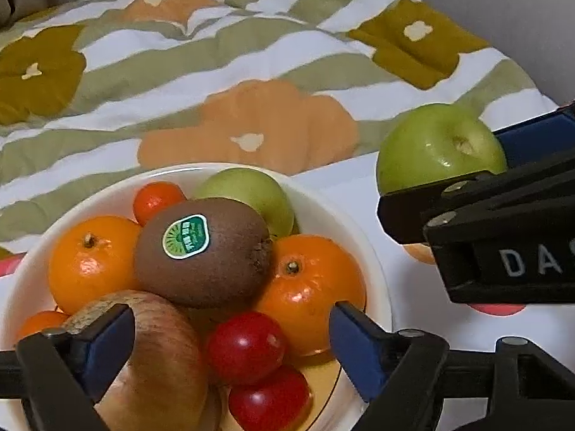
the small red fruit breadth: 3.3 cm
